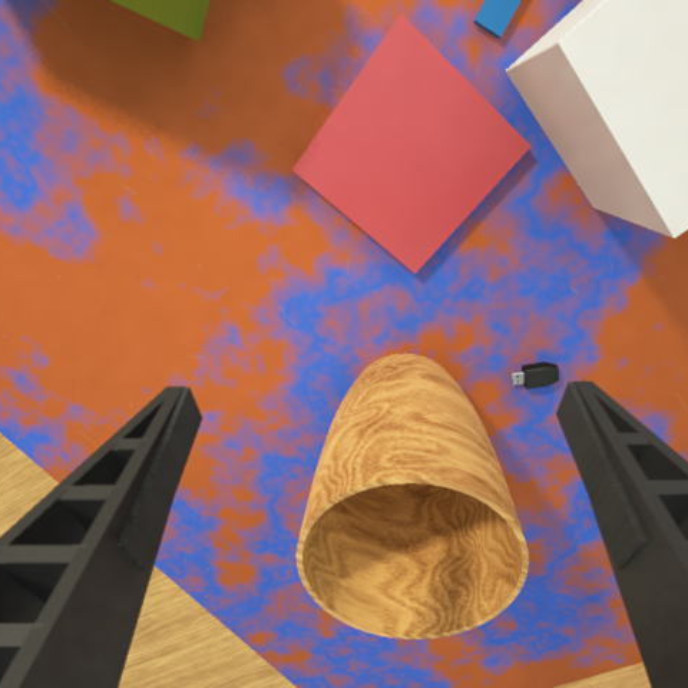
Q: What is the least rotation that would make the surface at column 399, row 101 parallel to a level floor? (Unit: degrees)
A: 0
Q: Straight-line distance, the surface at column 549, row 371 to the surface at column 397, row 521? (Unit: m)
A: 0.121
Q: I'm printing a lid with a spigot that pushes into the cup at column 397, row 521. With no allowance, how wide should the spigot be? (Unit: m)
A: 0.085
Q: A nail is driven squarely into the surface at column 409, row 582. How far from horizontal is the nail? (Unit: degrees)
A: 1
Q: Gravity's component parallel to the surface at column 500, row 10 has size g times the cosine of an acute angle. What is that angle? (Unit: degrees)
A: 90
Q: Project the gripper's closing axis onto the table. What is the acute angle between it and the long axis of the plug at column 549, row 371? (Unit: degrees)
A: 10
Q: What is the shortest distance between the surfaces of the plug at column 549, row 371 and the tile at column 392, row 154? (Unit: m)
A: 0.085
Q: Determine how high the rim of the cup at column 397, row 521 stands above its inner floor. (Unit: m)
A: 0.118
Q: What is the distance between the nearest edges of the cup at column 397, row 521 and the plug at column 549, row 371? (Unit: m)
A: 0.031
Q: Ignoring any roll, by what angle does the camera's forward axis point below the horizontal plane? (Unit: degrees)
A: 64
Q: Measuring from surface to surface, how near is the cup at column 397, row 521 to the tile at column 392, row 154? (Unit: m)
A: 0.048
